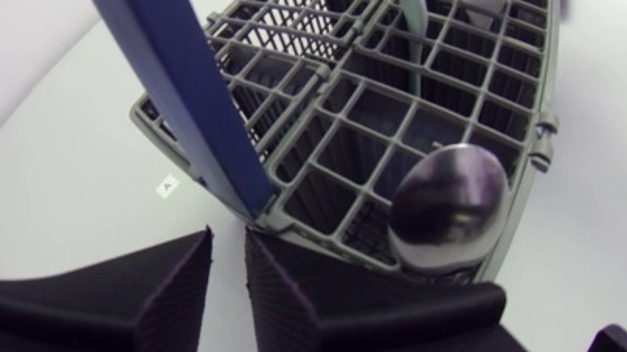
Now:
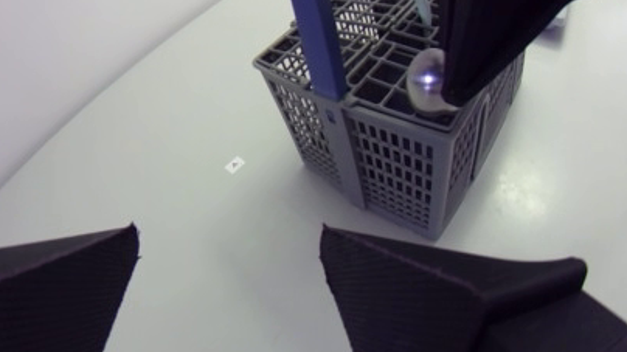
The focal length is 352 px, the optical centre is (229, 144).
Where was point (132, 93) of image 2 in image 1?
[60, 92]
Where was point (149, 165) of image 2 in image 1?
[75, 185]
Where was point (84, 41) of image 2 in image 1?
[6, 36]
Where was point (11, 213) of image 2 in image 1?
out of view
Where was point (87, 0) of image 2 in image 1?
out of view
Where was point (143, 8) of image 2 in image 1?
out of view
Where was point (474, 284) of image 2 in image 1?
on the gripper
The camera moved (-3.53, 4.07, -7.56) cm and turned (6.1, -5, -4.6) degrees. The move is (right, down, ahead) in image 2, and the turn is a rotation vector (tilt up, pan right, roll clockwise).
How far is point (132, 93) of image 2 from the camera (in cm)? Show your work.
Same point in image 1: (60, 92)
Lens distortion: too large to triangulate
Depth ≈ 55.2 cm
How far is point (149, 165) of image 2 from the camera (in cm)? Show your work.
Same point in image 1: (75, 185)
Lens distortion: too large to triangulate
Depth ≈ 41.0 cm
